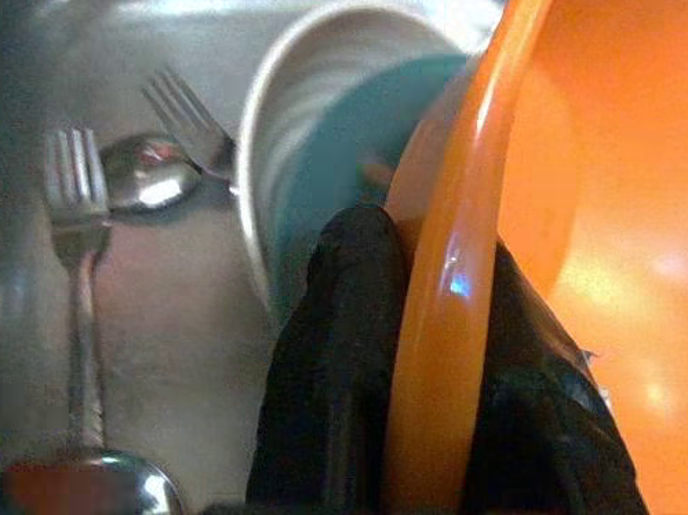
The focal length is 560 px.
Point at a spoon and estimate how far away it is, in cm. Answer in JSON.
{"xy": [152, 175], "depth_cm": 23.1}
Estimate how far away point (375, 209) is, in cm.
8.9
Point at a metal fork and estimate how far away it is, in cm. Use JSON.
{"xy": [75, 178], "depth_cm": 22.0}
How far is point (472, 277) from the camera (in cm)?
6.0
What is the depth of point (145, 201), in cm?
22.4
